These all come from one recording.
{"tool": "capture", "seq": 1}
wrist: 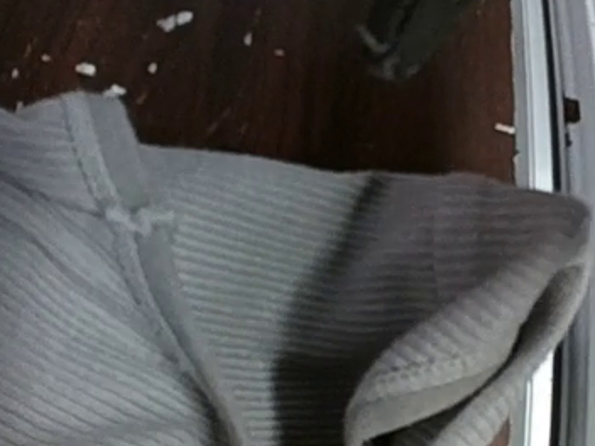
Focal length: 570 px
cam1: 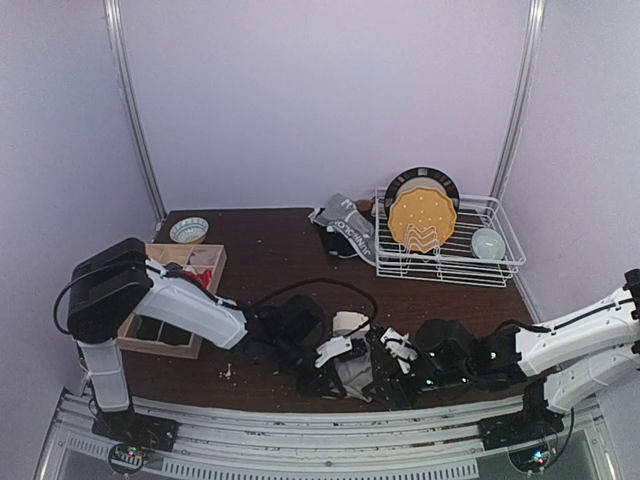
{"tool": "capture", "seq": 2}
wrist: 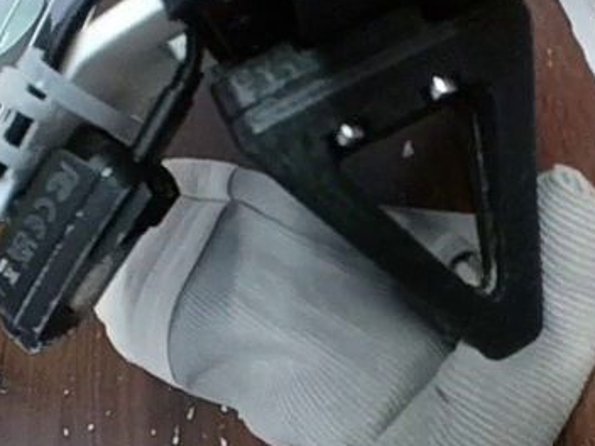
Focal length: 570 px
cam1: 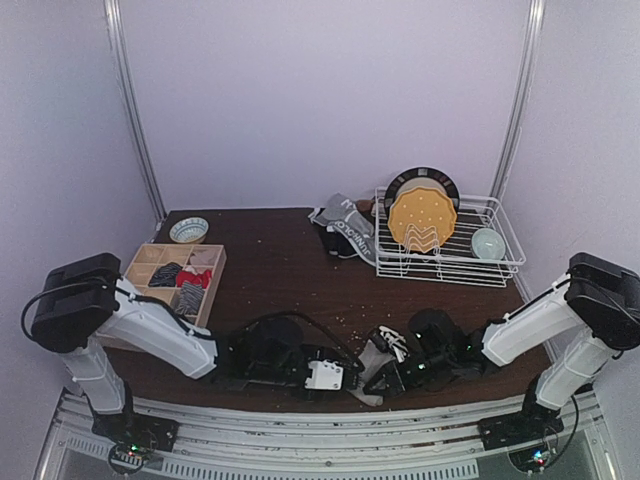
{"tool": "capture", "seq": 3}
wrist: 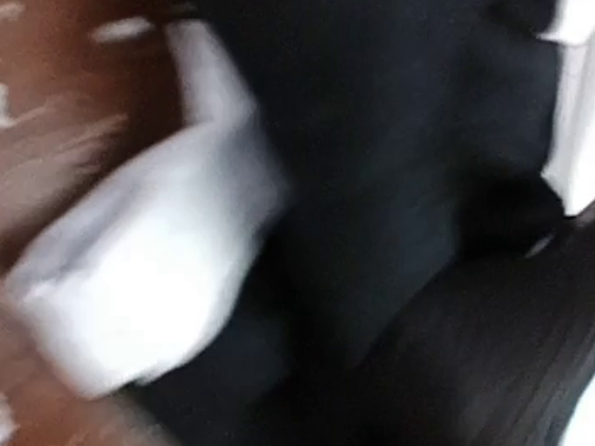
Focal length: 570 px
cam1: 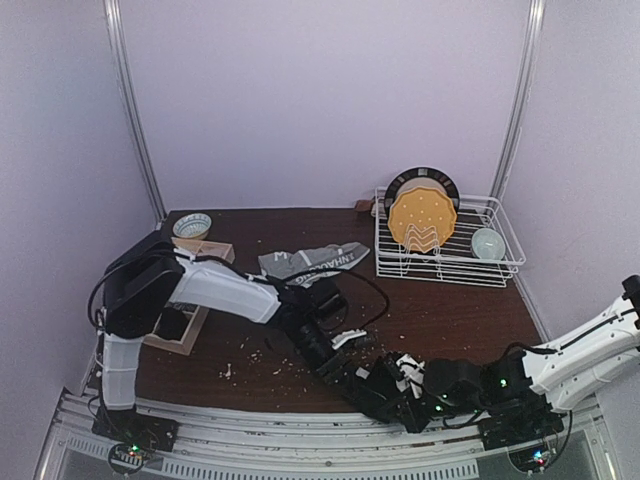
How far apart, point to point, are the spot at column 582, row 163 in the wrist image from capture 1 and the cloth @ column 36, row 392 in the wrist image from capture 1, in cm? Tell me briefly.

approx 15.5 cm

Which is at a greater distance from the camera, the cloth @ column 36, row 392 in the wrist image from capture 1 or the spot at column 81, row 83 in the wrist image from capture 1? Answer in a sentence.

The spot at column 81, row 83 in the wrist image from capture 1 is farther.

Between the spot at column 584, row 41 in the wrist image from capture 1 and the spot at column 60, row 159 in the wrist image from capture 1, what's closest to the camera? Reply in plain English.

The spot at column 60, row 159 in the wrist image from capture 1, it seems.

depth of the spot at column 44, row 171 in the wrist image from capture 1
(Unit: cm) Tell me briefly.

About 7.8 cm.

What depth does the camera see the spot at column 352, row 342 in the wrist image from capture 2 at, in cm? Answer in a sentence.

Its depth is about 14.7 cm.

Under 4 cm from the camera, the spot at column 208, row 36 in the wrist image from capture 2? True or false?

False.

